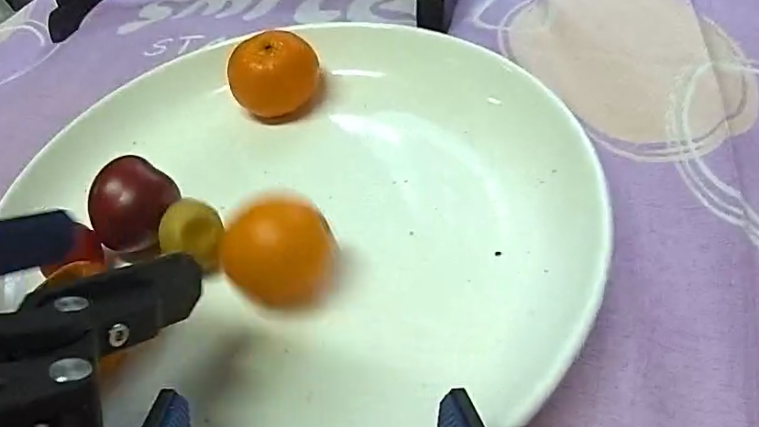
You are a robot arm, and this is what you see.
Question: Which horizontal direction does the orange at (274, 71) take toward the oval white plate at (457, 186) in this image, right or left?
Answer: Right.

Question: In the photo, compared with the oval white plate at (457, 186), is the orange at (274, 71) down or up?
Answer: Up.

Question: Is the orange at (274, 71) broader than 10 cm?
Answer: Nope.

